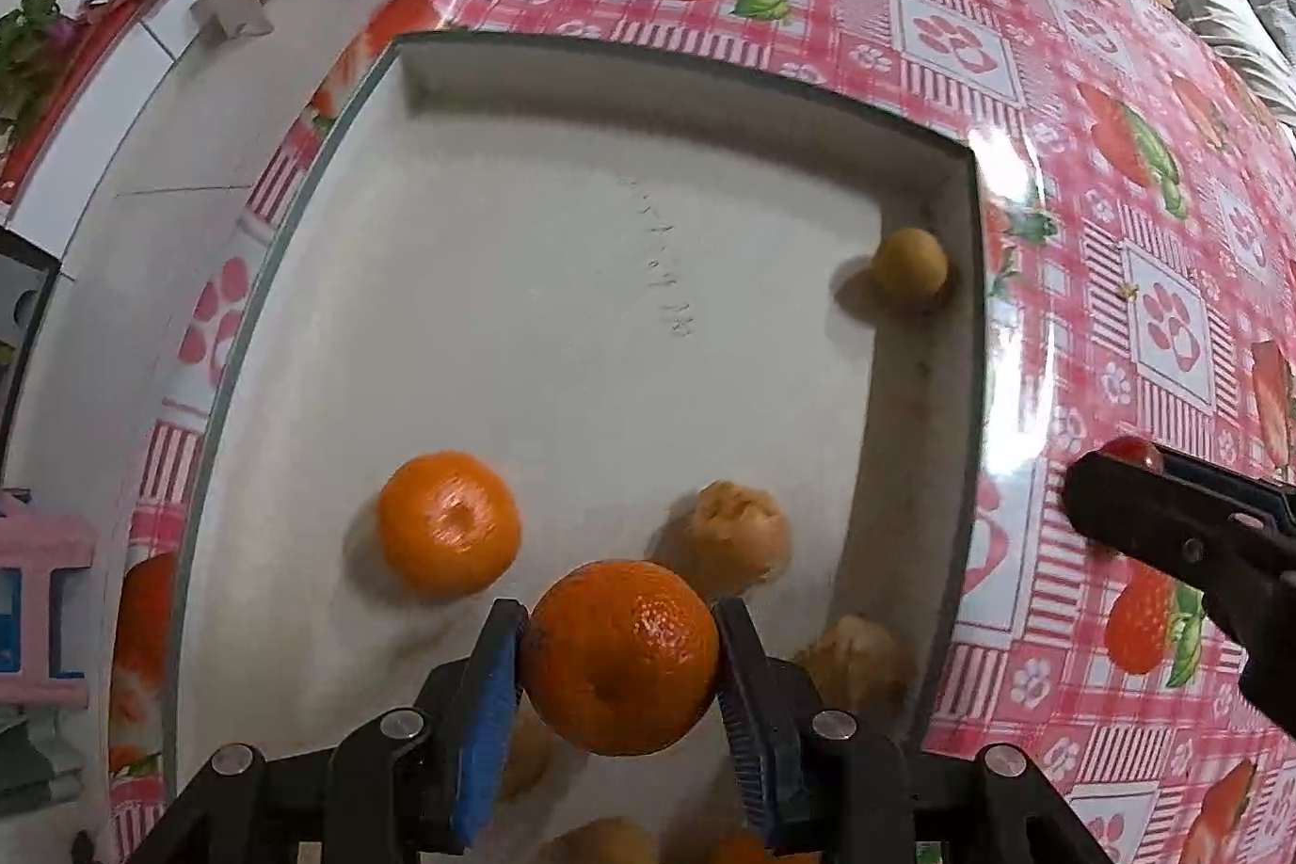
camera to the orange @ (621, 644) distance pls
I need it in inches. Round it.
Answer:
4
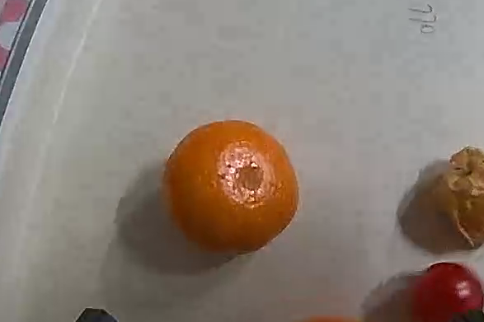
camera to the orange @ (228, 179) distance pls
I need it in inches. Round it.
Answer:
5
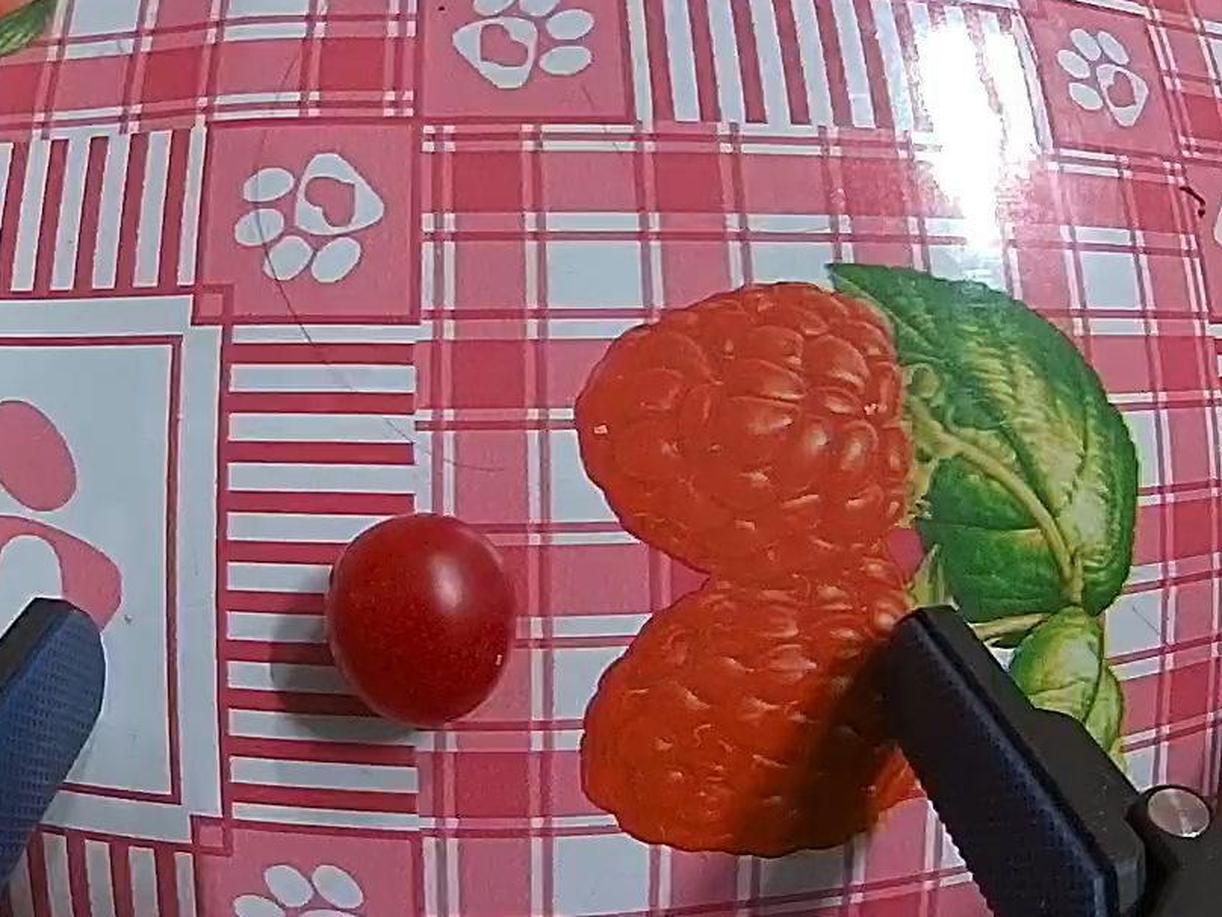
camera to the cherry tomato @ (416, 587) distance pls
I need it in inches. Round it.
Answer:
4
